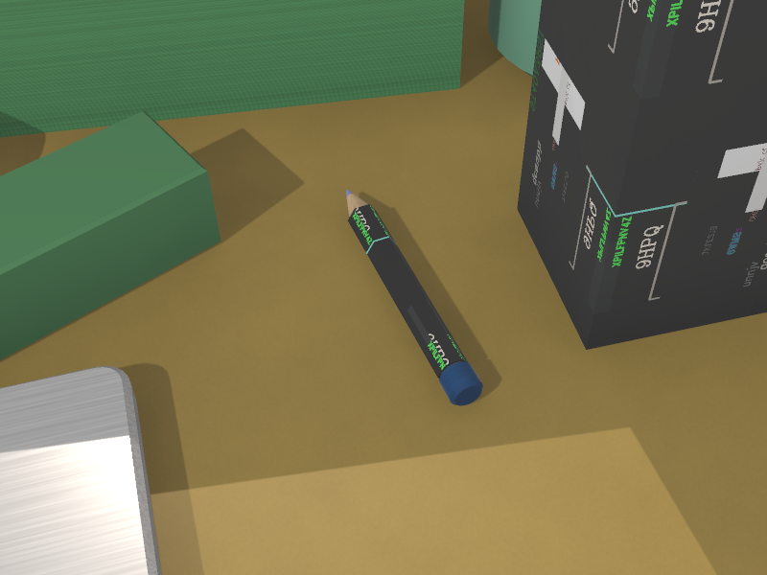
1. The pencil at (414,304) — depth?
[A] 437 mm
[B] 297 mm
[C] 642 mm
B
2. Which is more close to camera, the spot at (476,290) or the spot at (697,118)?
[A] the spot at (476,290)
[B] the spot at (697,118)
B
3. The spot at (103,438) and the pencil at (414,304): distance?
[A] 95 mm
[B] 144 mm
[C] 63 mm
A
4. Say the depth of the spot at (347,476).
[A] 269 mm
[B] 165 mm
A
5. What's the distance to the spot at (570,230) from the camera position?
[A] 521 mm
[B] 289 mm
B
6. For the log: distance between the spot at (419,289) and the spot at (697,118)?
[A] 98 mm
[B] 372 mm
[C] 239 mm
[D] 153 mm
A
